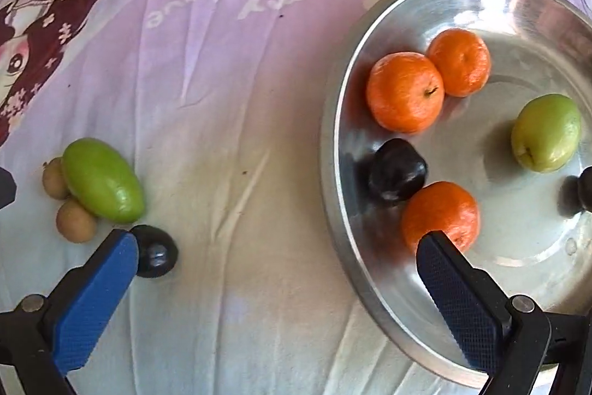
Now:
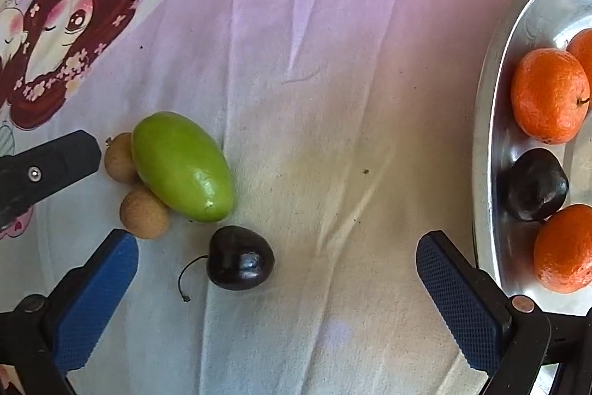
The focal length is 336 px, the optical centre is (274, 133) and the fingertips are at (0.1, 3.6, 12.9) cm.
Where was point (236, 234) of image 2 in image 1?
[147, 232]
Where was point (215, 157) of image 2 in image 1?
[128, 172]
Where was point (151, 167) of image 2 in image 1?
[79, 184]
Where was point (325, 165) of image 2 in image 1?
[213, 170]
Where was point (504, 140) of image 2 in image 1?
[360, 136]
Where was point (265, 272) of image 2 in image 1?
[171, 260]
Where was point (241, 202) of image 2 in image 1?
[150, 207]
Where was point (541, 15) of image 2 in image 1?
[398, 25]
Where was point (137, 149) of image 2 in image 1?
[67, 170]
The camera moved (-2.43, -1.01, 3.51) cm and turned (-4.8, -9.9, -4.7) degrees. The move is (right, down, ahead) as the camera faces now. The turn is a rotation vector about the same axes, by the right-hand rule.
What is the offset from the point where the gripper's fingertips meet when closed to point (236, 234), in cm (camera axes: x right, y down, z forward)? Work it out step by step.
Same point in image 1: (147, 232)
Lens distortion: too large to triangulate
Depth by eye ~ 13.0 cm
Right of the camera ~ -1.5 cm
Down from the camera ~ 4.1 cm
From the fingertips = (right, down, depth) - fingertips = (-1.5, 4.1, 13.0) - (0.1, 3.6, 12.9) = (-1.6, 0.5, 0.1) cm
Is that point where the fingertips would close? yes
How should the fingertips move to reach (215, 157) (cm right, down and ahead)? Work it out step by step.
Same point in image 1: (128, 172)
Lens distortion: small
Corrected for the turn = (128, 172) rotated by (4.8, 9.9, 4.7) degrees = (192, 133)
Disparity in y = 133 - 157 = -24 px
Pixels from centre = 133 - 133 = 0 px
Depth = (focal length * move down - pixels from centre * move ahead) / disparity = (336 * (-1.01) - 0 * 3.51) / (-24) = (-339.36 - 0) / (-24) = -339.36 / (-24) = 14.1 cm
Right of the camera = (x - centre x) * depth / focal length = (215 - 274) * 14.1 / 336 = -2.5 cm
Down from the camera = (y - centre y) * depth / focal length = (157 - 133) * 14.1 / 336 = 1.0 cm
From the fingertips = (right, down, depth) - fingertips = (-2.5, 1.0, 14.1) - (0.1, 3.6, 12.9) = (-2.6, -2.6, 1.2) cm
Is that point where the fingertips would close? no
